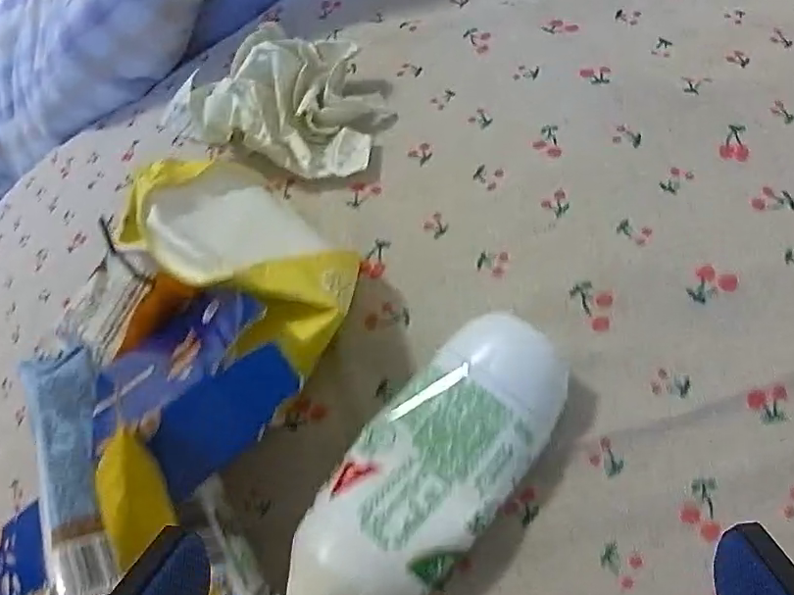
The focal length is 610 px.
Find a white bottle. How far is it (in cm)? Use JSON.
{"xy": [425, 475], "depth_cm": 16.8}
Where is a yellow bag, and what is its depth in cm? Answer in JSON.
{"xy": [208, 219], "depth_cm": 19.9}
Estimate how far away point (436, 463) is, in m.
0.17
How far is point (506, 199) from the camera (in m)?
0.23
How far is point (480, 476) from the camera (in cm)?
16.9
